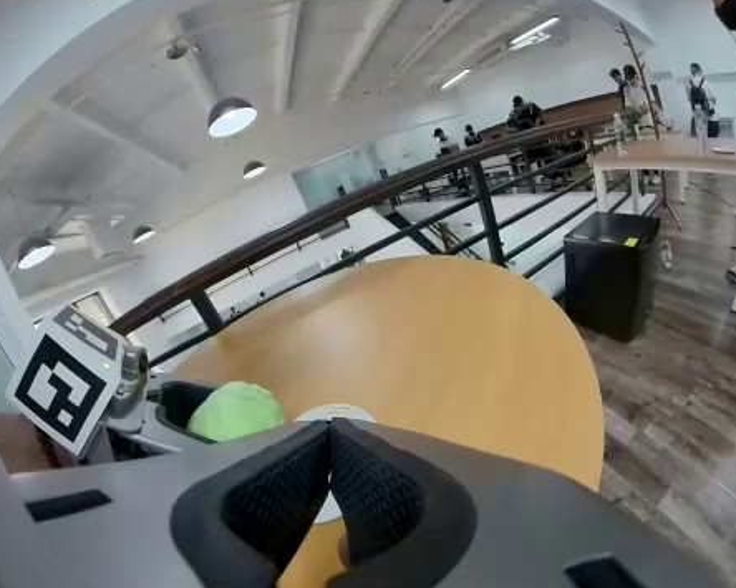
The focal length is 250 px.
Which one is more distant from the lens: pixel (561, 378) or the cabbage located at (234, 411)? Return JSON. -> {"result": "pixel (561, 378)"}
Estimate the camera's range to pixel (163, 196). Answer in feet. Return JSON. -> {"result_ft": 15.1}
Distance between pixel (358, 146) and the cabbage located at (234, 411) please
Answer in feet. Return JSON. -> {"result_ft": 23.4}
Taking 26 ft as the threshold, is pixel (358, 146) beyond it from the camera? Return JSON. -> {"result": false}
